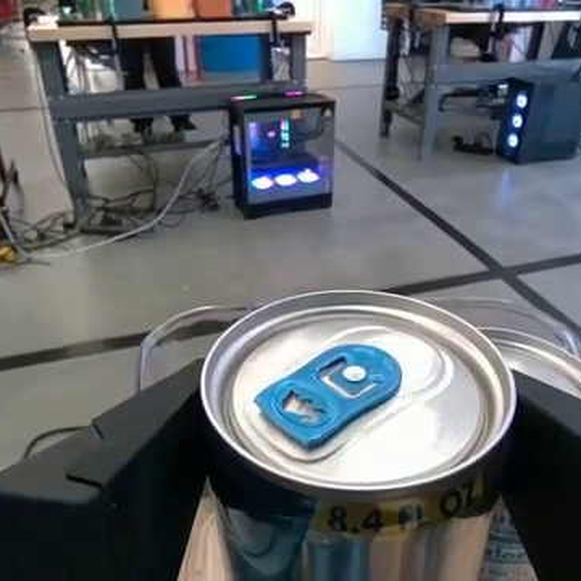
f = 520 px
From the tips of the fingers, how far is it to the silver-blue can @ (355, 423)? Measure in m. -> 0.029
